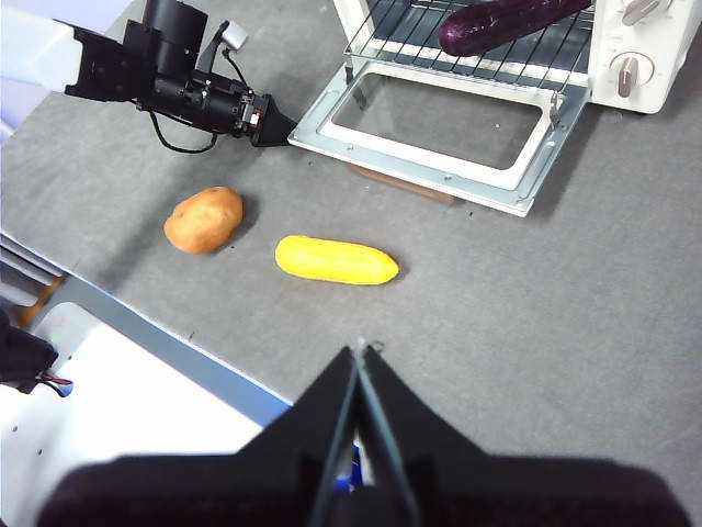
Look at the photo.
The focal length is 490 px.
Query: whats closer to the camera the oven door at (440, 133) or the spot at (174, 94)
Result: That would be the spot at (174, 94).
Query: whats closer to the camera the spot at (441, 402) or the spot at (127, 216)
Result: That would be the spot at (441, 402).
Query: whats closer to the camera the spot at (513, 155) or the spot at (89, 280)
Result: That would be the spot at (513, 155).
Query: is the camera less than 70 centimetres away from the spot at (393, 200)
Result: yes
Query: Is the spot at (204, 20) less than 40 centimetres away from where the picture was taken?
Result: no
